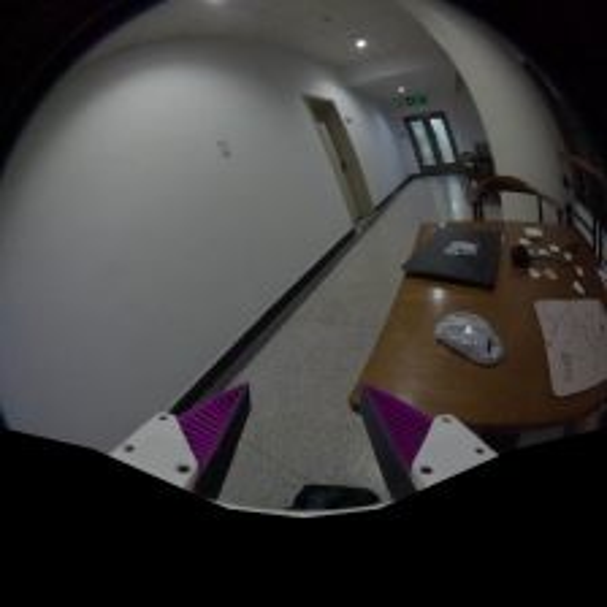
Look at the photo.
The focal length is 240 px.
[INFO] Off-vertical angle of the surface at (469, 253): 87 degrees
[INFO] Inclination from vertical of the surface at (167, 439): 53 degrees
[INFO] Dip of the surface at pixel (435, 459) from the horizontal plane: 32 degrees
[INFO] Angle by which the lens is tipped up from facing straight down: 62 degrees
